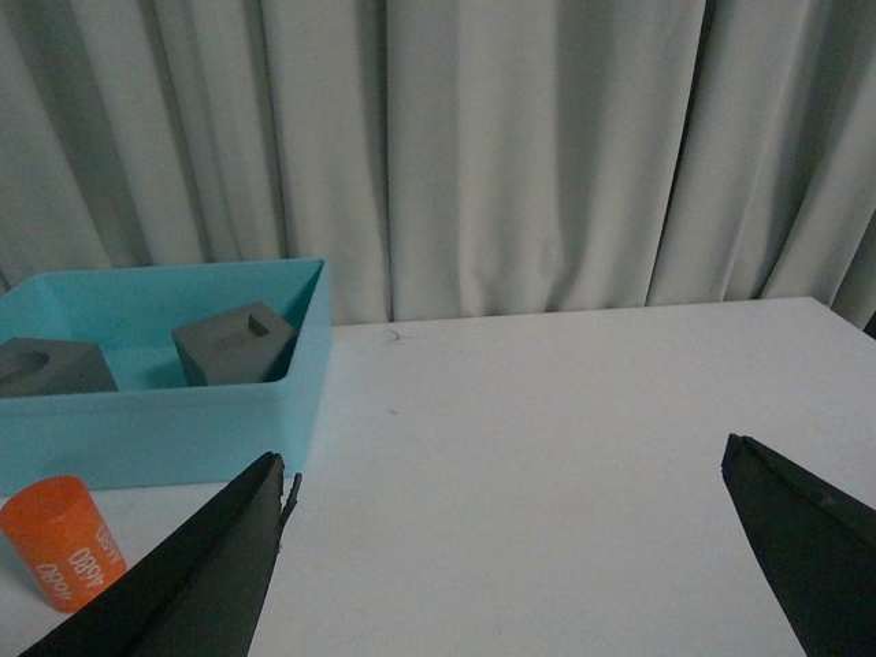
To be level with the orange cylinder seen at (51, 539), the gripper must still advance 13.8 centimeters.
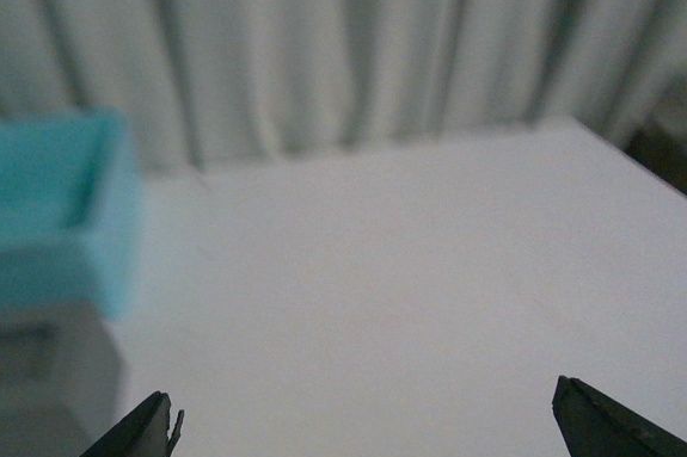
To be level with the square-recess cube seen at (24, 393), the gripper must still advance 14.6 centimeters.
